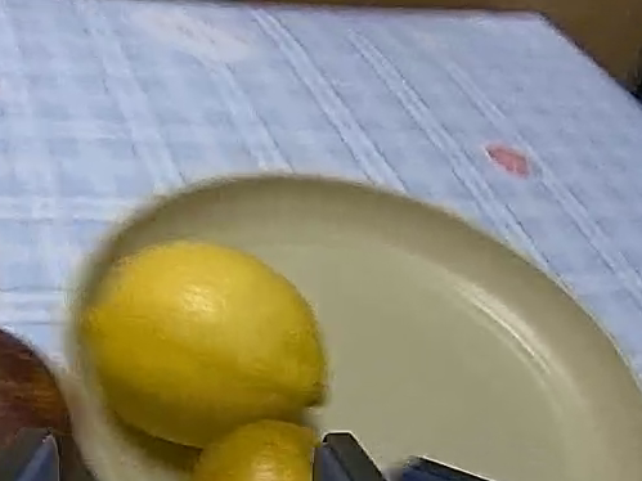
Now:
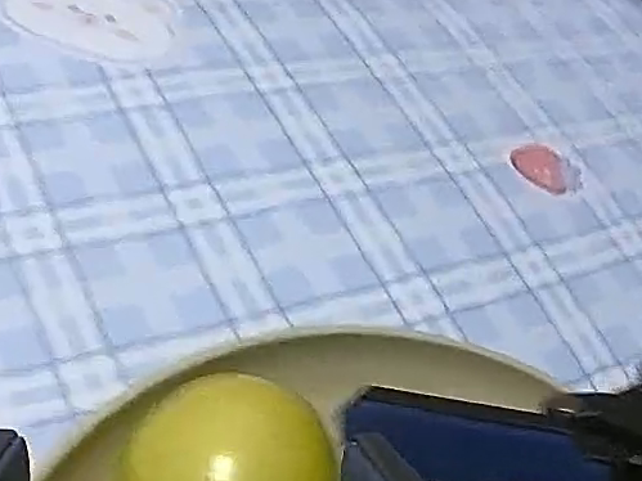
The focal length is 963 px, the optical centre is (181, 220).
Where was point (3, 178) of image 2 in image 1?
[130, 107]
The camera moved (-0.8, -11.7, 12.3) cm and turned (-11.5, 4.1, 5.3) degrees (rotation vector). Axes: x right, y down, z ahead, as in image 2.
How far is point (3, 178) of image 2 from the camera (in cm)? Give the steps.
Same point in image 1: (130, 107)
Lens distortion: small
Corrected for the turn = (130, 107) rotated by (11.5, -4.1, -5.3) degrees = (36, -89)
Shift in y = -89 - 178 = -267 px
Pixels from centre = -89 - 220 = -309 px
Depth = (focal length · move down - pixels from centre · move ahead) / shift = (963 · (-11.7) - (-309) · 12.3) / (-267) = (-11267.1 - (-3800.7)) / (-267) = -7466.4 / (-267) = 28.0 cm
